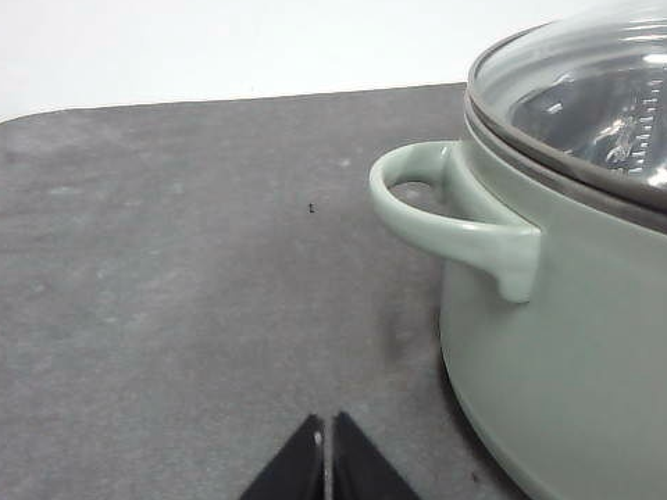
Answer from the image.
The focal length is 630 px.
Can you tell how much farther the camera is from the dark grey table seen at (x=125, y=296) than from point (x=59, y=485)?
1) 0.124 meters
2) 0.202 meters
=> 1
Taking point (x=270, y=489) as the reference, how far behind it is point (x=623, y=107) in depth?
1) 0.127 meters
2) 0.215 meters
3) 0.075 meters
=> 2
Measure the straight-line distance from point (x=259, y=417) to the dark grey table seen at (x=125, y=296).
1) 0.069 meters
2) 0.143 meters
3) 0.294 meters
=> 2
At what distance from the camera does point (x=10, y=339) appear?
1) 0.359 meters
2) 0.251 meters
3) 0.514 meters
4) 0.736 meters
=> 1
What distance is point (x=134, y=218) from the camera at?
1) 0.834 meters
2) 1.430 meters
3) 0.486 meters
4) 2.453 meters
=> 3
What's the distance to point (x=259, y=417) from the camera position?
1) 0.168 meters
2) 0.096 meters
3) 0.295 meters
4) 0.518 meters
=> 3
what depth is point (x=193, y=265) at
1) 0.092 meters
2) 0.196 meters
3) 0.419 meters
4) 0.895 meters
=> 3
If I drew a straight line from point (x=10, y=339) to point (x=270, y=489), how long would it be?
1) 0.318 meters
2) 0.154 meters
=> 1
